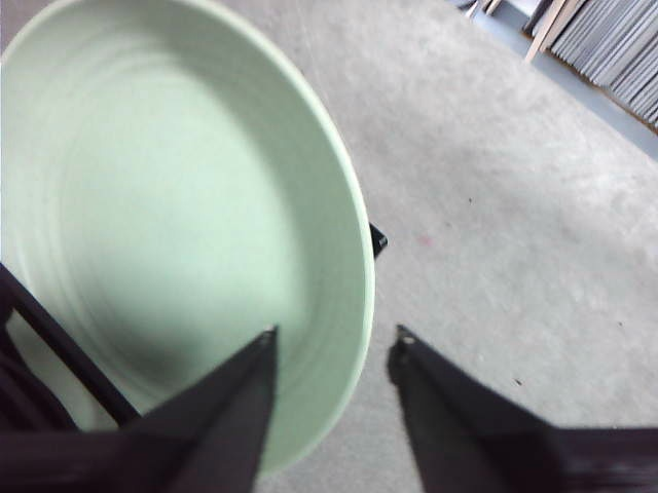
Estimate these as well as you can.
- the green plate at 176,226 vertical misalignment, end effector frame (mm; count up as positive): +7
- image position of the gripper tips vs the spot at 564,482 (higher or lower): higher
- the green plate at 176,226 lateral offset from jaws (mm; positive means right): -72
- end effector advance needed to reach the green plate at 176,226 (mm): 85
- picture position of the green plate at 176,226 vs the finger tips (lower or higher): higher
